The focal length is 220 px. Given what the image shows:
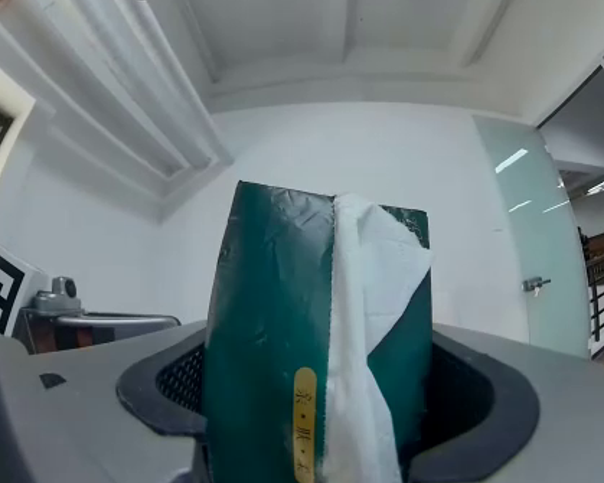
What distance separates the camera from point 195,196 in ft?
4.481

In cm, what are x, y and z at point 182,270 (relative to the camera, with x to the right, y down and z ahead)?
(-74.0, 19.0, 128.1)

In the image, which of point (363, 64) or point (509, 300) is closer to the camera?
point (509, 300)

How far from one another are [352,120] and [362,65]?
0.847 meters

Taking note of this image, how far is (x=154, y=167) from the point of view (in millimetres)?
1275

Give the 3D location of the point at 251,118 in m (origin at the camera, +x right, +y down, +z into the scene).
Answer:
(-0.391, -0.904, 1.454)

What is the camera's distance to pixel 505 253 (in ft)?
3.663

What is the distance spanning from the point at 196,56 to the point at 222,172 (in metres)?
1.167

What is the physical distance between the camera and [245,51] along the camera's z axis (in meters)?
1.554

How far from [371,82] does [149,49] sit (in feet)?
5.831

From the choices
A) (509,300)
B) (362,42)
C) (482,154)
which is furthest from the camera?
(362,42)

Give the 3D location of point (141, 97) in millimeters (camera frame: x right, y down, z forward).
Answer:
(-775, -650, 771)

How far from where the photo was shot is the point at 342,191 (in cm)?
129.2

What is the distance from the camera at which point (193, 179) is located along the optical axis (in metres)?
1.391

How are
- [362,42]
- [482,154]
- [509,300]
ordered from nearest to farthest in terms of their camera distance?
[509,300] < [482,154] < [362,42]

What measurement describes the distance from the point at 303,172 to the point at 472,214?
115.7 cm

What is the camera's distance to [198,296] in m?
1.247

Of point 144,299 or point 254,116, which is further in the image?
point 254,116

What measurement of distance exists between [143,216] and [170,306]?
1.925ft

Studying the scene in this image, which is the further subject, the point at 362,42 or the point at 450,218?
the point at 362,42

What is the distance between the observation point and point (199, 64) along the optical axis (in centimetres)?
145.8

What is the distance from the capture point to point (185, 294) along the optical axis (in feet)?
4.113

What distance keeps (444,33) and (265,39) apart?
183.0 centimetres
